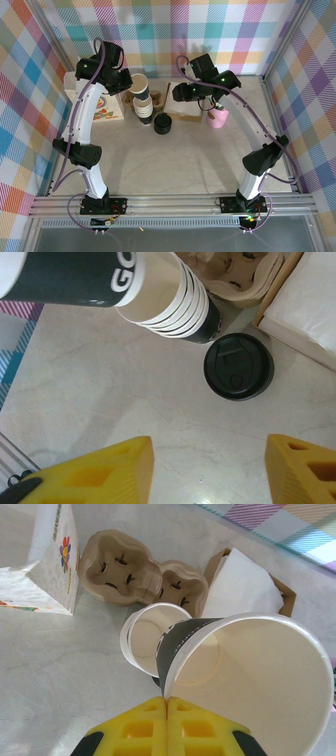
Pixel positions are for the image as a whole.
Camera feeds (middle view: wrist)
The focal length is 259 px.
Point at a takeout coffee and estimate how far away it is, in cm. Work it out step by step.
Pixel: (199, 320)
Edge pixels: (162, 336), (190, 268)
Size in pixels = sqrt((190 - 162)^2 + (336 - 268)^2) = 74 px
True size: about 8.8 cm
Depth = focal length * true size / size in pixels = 259 * 8.8 / 74 = 30.8 cm
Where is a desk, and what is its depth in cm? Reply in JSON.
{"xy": [115, 397], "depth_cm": 48.6}
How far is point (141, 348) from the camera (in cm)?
48.2
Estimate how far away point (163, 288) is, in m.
0.27
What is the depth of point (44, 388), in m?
0.57
